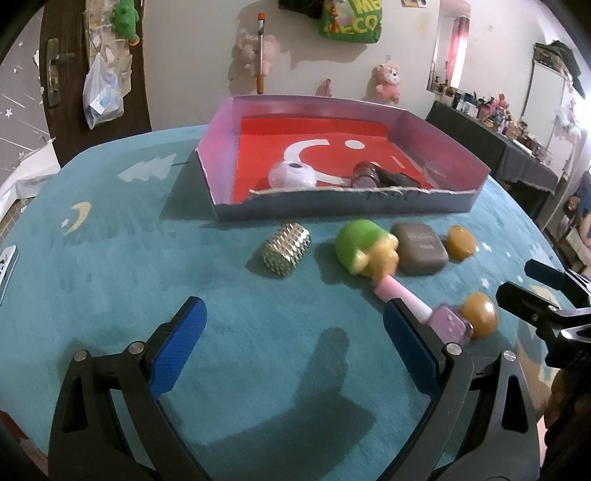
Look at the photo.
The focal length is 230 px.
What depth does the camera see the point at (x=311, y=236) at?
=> 18.7 cm
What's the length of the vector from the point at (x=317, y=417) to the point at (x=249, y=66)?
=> 125.6 cm
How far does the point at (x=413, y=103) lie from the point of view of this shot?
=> 117.1 cm
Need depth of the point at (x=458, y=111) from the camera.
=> 97.4 cm
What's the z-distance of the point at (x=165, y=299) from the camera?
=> 13.5 cm
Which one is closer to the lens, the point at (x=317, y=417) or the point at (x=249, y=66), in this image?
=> the point at (x=317, y=417)
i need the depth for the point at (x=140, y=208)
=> 20.1 cm
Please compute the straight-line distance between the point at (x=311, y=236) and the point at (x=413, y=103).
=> 153.0 cm
